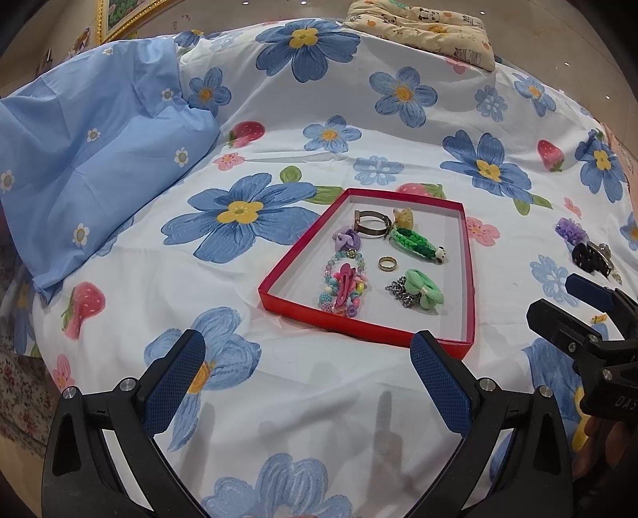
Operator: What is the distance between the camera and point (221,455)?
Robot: approx. 0.112 m
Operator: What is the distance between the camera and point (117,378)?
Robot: approx. 0.174 m
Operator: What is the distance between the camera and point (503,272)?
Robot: approx. 0.250 m
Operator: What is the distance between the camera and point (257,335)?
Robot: approx. 0.184 m
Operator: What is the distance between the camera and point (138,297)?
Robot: approx. 0.262 m
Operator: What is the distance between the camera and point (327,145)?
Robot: approx. 0.548 m
